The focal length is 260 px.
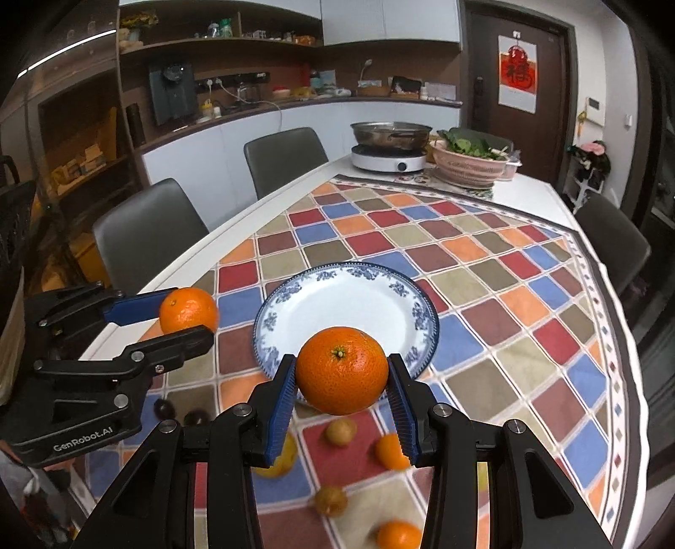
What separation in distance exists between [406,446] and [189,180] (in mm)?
1140

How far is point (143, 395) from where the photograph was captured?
7.6cm

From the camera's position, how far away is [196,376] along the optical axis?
0.869 ft

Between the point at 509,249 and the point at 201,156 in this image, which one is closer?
the point at 509,249

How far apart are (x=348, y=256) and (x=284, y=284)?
120mm

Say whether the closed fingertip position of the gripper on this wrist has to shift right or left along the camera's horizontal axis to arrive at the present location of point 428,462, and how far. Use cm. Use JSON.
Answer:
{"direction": "right", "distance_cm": 2.4}

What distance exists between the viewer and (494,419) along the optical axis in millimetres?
206

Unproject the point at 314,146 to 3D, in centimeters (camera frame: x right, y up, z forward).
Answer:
(-11.3, 59.2, 94.9)

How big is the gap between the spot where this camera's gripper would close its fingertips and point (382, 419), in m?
0.132

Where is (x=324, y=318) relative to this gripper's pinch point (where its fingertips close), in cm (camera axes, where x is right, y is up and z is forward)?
(-2.2, 0.2, 19.1)

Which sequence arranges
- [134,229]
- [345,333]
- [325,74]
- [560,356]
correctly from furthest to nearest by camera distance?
[325,74]
[134,229]
[560,356]
[345,333]

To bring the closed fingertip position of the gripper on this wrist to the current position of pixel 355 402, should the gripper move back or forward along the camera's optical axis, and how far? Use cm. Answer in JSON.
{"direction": "back", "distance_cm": 3.2}

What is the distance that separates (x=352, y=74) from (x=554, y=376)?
240.1 centimetres

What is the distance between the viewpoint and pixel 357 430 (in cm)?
21.7

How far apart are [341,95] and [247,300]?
2061mm

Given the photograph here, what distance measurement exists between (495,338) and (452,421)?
0.266 meters

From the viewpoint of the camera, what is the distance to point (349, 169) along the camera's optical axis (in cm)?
79.3

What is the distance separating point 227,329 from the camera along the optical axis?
319 millimetres

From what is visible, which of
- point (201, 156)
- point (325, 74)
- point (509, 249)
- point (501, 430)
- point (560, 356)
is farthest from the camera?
point (325, 74)

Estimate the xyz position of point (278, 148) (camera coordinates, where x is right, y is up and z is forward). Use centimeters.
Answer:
(-23.3, 52.7, 84.3)

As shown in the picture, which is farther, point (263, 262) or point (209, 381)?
point (263, 262)

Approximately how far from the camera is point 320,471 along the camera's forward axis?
189 mm

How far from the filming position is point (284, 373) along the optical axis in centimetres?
9.8

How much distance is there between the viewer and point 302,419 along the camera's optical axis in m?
0.227

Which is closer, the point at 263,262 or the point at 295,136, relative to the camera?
the point at 263,262

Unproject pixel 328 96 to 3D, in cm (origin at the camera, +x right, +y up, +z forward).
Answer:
(-10.3, 156.2, 166.5)

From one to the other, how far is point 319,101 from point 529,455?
1911 mm
